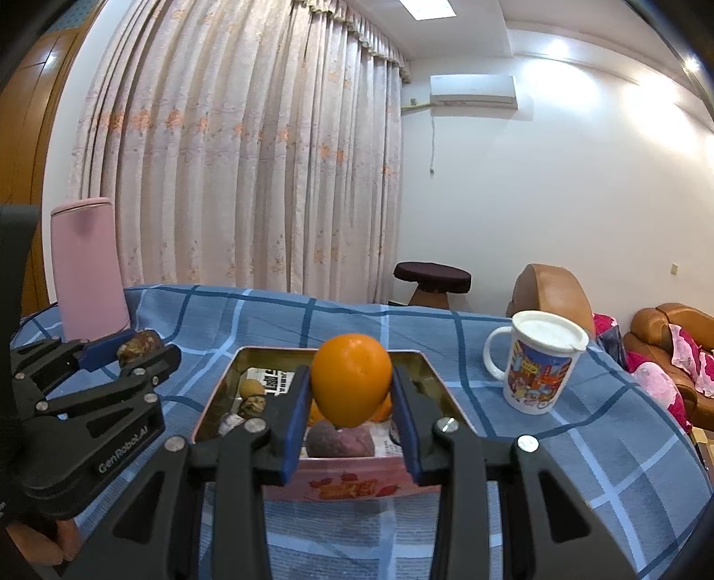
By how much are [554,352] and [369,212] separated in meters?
2.081

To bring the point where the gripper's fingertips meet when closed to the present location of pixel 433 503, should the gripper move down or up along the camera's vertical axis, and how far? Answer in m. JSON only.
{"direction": "down", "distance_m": 0.108}

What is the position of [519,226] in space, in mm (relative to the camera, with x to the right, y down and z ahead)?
(1461, -678, 1944)

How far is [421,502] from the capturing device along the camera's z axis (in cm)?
15.5

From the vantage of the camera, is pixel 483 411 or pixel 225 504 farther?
pixel 483 411

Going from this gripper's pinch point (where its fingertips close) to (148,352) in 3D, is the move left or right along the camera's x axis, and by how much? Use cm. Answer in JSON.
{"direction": "left", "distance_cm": 12.9}

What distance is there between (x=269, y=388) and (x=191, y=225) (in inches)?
42.44

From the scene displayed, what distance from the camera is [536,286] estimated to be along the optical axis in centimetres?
105.4

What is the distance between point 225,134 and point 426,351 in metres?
1.309

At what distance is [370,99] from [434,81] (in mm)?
749

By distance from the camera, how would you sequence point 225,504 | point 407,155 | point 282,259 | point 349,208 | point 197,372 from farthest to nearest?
point 407,155 > point 349,208 > point 282,259 > point 197,372 > point 225,504

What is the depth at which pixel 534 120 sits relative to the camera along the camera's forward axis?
5.029ft

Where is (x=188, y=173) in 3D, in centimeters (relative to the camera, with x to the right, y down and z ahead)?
(-70.9, -58.2, 95.3)

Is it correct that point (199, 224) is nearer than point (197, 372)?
No

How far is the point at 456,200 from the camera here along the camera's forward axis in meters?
2.219

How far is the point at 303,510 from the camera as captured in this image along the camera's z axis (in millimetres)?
147

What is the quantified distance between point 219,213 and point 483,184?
210.0cm

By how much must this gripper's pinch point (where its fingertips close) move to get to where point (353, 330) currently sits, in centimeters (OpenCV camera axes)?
(0.5, -0.4, 23.0)

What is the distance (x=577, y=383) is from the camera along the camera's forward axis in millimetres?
246

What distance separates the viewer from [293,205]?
4.874ft

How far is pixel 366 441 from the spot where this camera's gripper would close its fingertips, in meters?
0.069

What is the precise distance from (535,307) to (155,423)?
130.8cm

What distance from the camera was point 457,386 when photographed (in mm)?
307

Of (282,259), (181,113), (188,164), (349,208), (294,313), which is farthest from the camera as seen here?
(349,208)

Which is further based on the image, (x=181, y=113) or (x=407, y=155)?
(x=407, y=155)

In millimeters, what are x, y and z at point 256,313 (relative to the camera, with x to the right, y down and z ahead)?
(-130, 11, 373)

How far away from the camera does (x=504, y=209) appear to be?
198.6 cm
